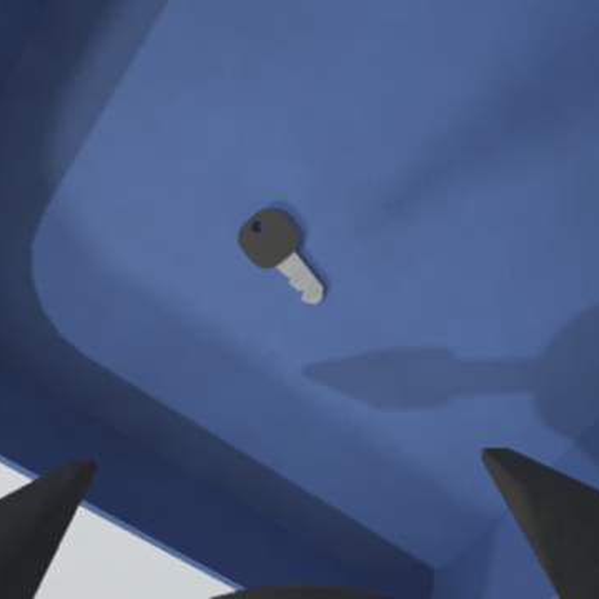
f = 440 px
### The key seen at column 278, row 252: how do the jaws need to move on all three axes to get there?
0.3 cm to the left, 3.9 cm up and 5.7 cm forward

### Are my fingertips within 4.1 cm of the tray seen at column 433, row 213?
no

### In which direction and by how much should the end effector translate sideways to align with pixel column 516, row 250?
8.1 cm to the right

